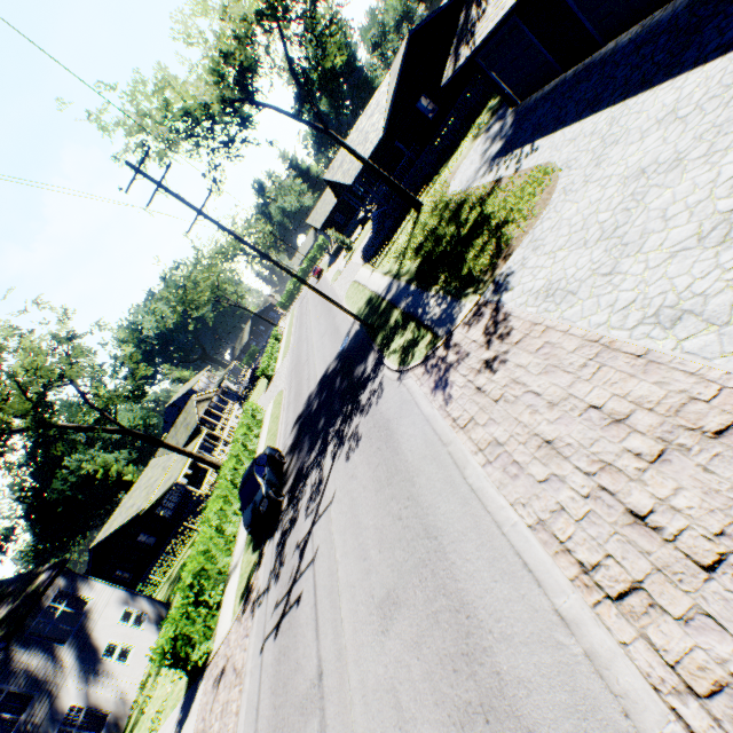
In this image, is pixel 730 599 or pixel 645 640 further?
pixel 645 640

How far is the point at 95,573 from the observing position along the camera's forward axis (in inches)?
1423

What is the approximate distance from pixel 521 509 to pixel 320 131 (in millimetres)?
24200

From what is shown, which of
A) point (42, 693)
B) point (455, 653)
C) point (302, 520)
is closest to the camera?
point (455, 653)

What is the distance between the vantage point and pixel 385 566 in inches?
312

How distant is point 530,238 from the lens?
1016cm

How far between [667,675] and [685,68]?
38.7 feet

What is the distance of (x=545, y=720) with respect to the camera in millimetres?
4133

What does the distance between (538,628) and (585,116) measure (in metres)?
13.7

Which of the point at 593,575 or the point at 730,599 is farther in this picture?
the point at 593,575

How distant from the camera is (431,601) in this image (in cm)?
639

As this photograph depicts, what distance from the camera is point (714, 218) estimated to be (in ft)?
18.9

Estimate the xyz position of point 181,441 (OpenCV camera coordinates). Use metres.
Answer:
(-22.40, 9.08, 44.38)

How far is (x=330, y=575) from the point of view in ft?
31.5

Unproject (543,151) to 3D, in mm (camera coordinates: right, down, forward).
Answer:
(6058, -7352, 12547)

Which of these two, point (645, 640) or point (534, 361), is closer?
point (645, 640)

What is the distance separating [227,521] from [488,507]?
55.7ft

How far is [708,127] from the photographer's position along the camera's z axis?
22.5ft

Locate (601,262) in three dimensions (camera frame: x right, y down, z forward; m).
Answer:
(4.70, -2.07, 7.32)

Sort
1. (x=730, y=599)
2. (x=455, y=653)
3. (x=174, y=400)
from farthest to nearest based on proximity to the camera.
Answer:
(x=174, y=400), (x=455, y=653), (x=730, y=599)

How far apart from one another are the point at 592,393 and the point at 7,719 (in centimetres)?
2699

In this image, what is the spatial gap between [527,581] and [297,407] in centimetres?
1988

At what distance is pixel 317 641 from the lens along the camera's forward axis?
8531mm
